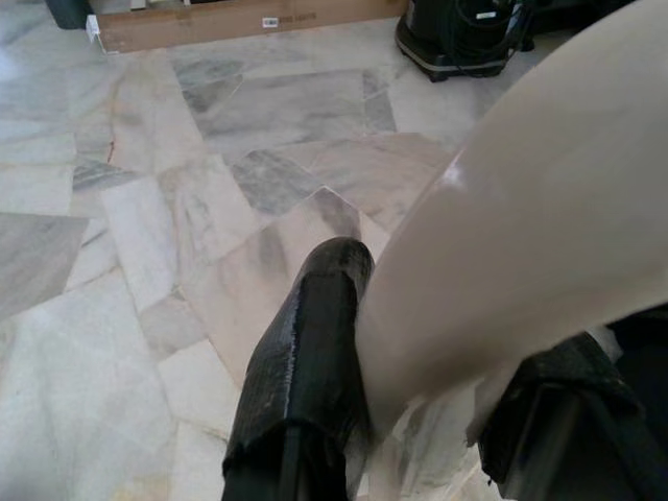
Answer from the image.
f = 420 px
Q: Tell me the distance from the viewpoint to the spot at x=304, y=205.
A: 38.5 inches
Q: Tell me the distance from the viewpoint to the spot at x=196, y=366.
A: 30.6 inches
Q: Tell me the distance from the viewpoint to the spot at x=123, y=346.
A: 31.4 inches
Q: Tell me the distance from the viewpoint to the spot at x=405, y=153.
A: 42.2 inches
